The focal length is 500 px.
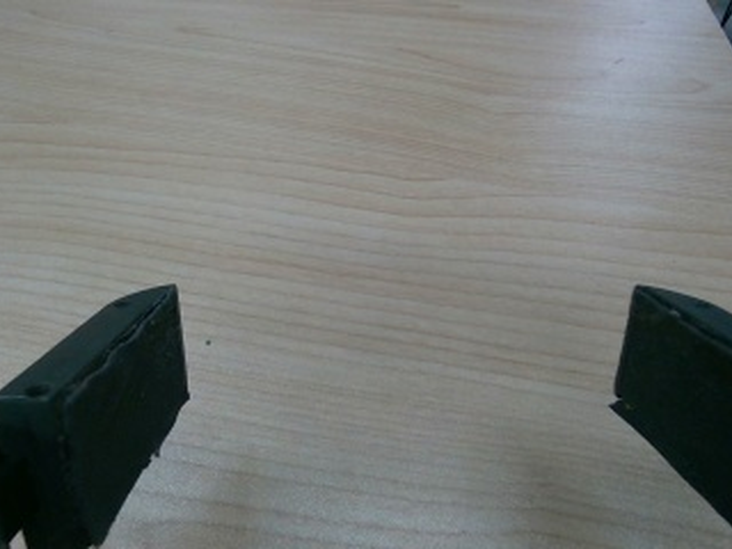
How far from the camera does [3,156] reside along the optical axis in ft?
0.598

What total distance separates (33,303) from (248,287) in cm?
6.1

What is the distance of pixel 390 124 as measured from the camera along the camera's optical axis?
0.198m

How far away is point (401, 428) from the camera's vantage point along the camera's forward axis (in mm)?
117

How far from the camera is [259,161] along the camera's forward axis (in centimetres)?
18.2

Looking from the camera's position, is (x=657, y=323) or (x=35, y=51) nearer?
(x=657, y=323)

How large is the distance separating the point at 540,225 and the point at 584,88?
9.4cm

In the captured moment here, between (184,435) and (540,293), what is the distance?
0.103 m

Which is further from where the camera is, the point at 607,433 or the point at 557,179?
the point at 557,179

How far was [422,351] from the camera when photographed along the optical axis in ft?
0.430

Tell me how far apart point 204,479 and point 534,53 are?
229 mm

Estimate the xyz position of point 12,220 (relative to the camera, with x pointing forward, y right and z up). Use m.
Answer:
(0.160, -0.116, 0.018)

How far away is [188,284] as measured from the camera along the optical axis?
0.472ft

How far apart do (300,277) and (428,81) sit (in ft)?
0.404

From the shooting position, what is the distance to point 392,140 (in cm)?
19.1

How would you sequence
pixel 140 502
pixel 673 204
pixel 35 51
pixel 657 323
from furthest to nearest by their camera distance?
pixel 35 51, pixel 673 204, pixel 140 502, pixel 657 323

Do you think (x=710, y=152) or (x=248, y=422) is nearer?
(x=248, y=422)

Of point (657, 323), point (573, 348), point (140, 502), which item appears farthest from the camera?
point (573, 348)

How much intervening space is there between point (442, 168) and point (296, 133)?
0.059 m

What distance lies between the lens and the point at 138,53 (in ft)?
0.774

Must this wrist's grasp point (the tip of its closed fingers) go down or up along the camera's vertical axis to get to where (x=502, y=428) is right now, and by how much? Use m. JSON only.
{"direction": "down", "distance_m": 0.030}

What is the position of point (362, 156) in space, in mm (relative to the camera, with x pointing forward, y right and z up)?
(184, -1, 44)

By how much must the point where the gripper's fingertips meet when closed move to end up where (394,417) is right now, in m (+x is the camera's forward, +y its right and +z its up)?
(0.007, 0.000, -0.028)

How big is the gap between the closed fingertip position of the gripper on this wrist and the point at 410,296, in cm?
3.1

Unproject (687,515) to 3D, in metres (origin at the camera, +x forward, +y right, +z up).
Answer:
(0.107, 0.068, -0.051)

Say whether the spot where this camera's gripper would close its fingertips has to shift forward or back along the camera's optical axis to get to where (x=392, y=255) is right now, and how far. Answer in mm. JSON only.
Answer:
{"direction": "forward", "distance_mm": 40}

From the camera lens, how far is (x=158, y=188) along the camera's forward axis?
0.563ft
